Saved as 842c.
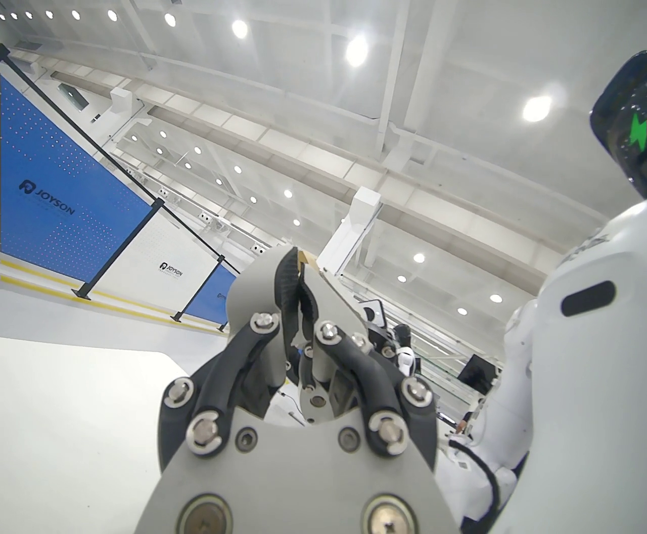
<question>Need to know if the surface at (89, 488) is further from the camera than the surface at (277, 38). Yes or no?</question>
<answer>No.</answer>
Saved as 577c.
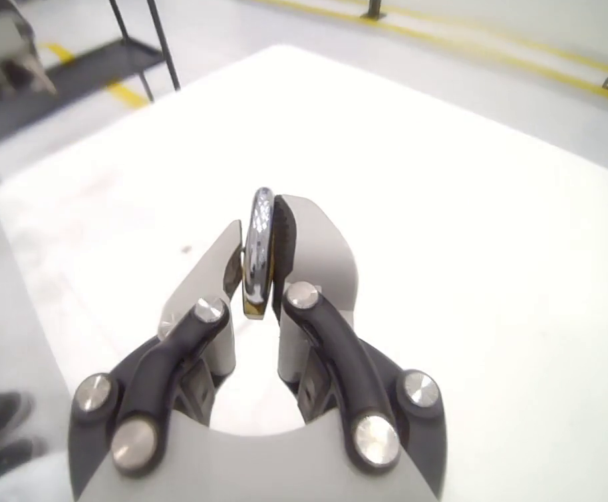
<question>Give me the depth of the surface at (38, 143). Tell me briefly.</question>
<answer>Maybe 1.49 meters.</answer>
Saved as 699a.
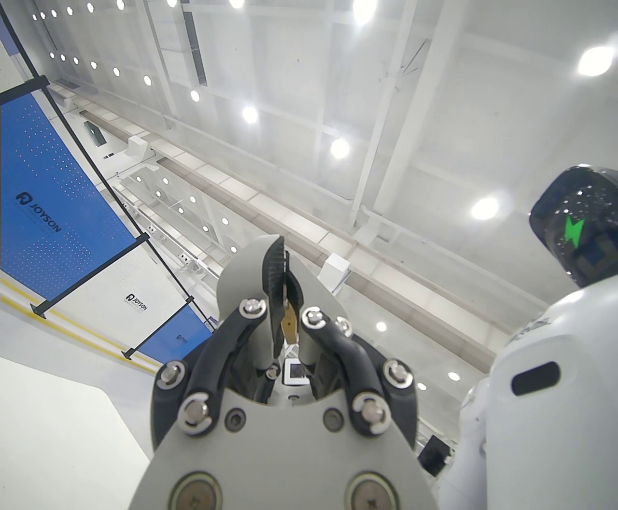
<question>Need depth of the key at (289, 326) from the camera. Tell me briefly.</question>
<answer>0.14 meters from the camera.</answer>
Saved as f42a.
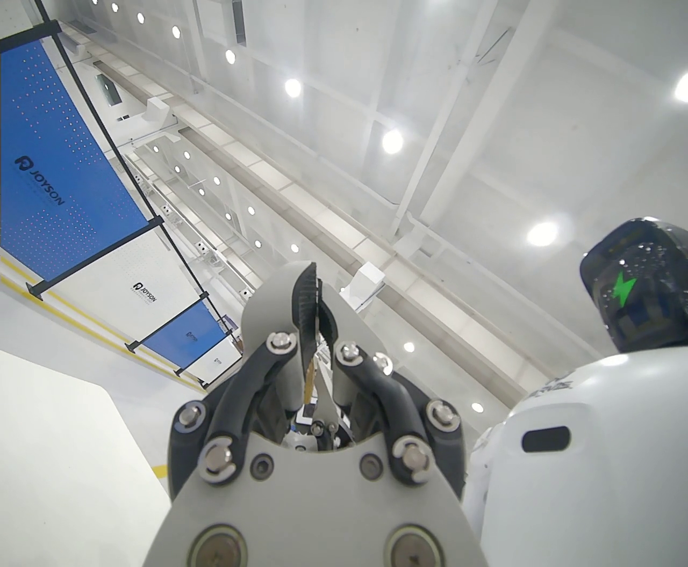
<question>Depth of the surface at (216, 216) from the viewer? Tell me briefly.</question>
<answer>Looks like 7.96 meters.</answer>
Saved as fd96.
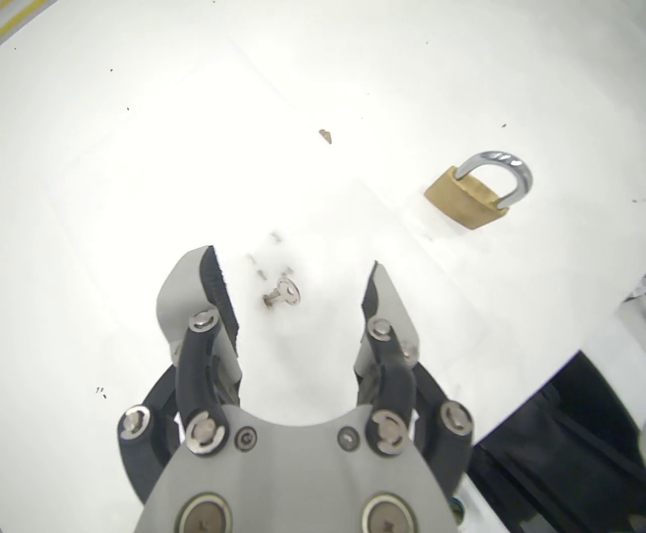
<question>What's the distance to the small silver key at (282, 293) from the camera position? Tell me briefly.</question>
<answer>It's about 0.17 meters away.</answer>
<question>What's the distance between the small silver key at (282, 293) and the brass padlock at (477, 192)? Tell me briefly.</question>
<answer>Close to 0.15 meters.</answer>
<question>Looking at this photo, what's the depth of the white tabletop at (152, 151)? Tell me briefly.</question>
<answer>Somewhere near 0.19 meters.</answer>
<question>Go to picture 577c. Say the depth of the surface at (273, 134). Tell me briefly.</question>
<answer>0.45 meters.</answer>
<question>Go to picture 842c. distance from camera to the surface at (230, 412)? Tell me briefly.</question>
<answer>0.07 meters or so.</answer>
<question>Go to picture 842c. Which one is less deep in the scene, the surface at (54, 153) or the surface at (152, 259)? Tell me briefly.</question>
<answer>The surface at (54, 153), I think.</answer>
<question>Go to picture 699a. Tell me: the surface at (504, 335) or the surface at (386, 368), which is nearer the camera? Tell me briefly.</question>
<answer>That's the surface at (386, 368).</answer>
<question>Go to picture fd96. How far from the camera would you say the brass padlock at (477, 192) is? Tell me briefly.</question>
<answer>Its depth is about 0.15 meters.</answer>
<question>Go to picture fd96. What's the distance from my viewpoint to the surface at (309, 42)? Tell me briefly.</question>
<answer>Close to 0.20 meters.</answer>
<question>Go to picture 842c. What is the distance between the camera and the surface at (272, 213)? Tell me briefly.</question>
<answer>Approximately 7.13 meters.</answer>
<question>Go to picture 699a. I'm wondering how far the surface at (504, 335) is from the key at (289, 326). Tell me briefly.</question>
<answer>That's roughly 5.27 meters.</answer>
